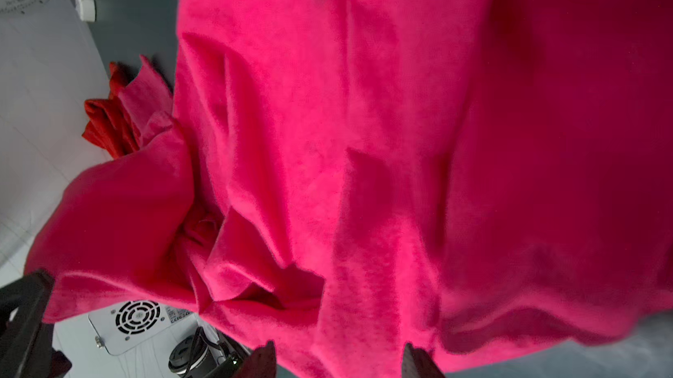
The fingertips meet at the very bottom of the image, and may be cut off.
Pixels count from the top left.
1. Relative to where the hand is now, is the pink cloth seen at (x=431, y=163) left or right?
I'm going with right.
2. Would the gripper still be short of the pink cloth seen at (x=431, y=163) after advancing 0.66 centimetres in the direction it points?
yep
